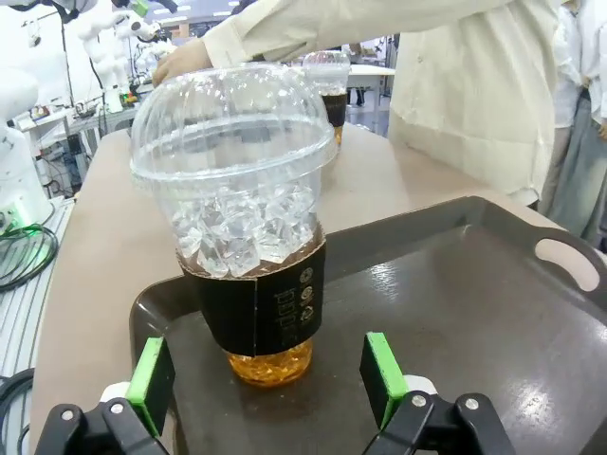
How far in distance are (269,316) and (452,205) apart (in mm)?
283

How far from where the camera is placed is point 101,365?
0.218 meters

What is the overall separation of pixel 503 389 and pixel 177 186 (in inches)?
8.94

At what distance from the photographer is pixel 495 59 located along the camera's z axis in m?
0.418

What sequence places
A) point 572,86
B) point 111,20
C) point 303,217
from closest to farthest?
point 303,217, point 572,86, point 111,20

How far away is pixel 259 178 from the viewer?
11.8 centimetres

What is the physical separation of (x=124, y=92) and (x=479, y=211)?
10.257ft

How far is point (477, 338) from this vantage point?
22.9 centimetres

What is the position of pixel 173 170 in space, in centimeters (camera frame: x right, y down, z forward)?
(-4.6, -2.3, 11.4)

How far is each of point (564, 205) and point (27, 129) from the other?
3387 millimetres

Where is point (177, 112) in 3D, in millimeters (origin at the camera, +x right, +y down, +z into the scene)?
(-44, -43, 110)

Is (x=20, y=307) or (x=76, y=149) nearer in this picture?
(x=20, y=307)

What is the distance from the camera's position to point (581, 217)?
1513 mm

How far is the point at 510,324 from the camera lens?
23.5cm

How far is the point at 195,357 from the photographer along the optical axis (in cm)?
22.6

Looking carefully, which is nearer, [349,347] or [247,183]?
[247,183]

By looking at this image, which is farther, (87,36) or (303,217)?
(87,36)

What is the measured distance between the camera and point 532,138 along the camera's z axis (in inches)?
17.72

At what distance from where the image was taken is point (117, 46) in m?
2.064

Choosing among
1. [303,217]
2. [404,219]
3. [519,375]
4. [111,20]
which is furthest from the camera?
[111,20]

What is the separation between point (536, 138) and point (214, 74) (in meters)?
0.536

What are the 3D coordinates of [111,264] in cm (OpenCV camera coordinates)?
(-20.5, 3.1, 32.8)

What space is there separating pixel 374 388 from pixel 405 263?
0.216 meters
